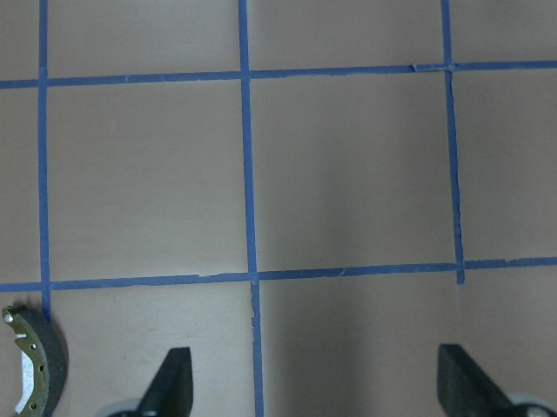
Q: What's the distance to point 184,342 from the camera position? Use a full sentence.
A: The distance between the lens and point 184,342 is 466 mm.
Q: Point 218,319 — depth? Use a full sentence.
A: Looking through the camera, point 218,319 is about 468 mm away.
Q: Camera distance of point 121,163? Use a full sentence.
A: Seen from the camera, point 121,163 lies at a depth of 476 mm.
Q: How far away from the viewer does point 346,78 sit? Use a full sentence.
A: The photo places point 346,78 at a depth of 485 mm.
Q: Work out how far point 406,208 is from the camera's viewpoint. Use a full sentence.
A: The distance from the camera to point 406,208 comes out to 478 mm.
Q: Estimate the camera's range to point 334,303. Use a full sentence.
A: Point 334,303 has a depth from the camera of 471 mm.
